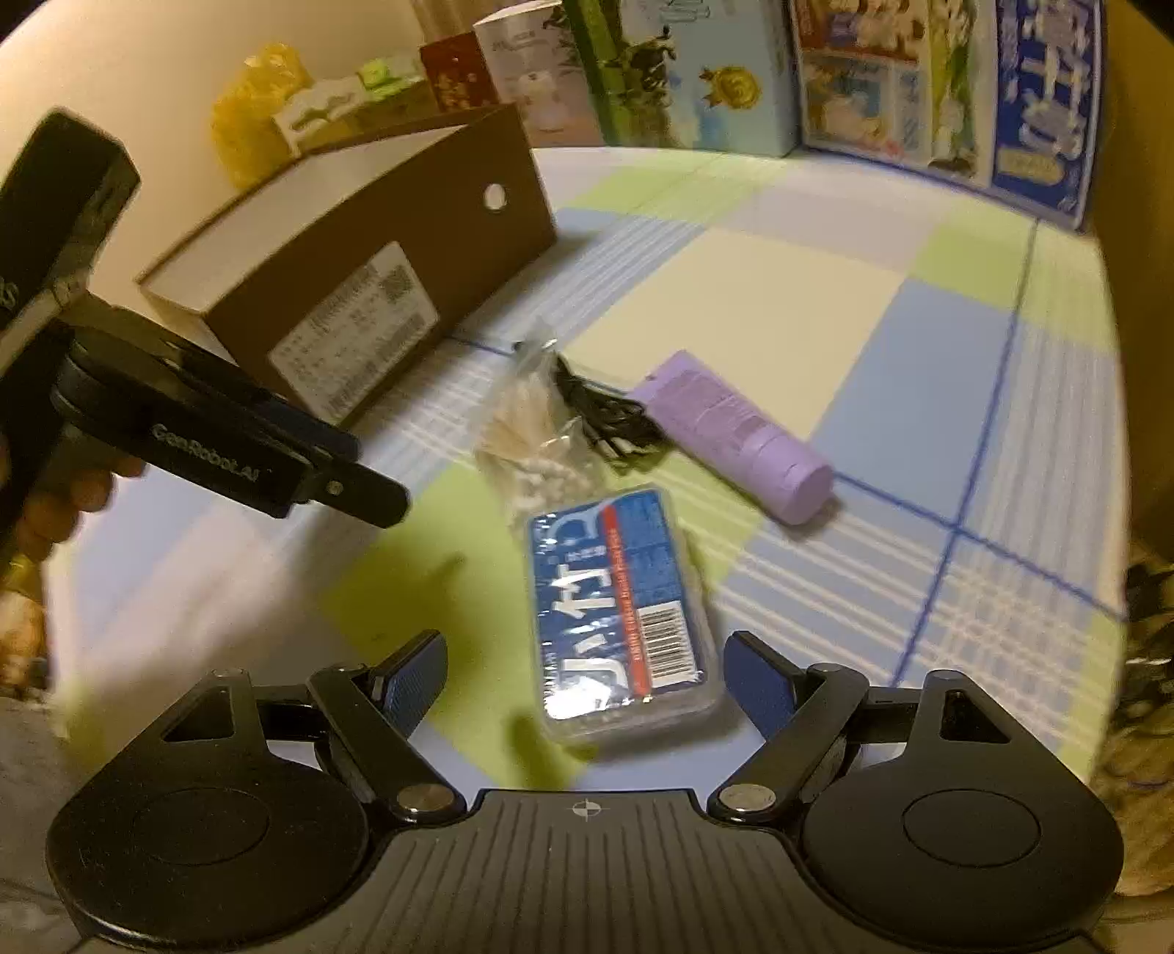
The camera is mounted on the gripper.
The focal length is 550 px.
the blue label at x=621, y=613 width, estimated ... 5 centimetres.
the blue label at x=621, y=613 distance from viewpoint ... 17 centimetres.
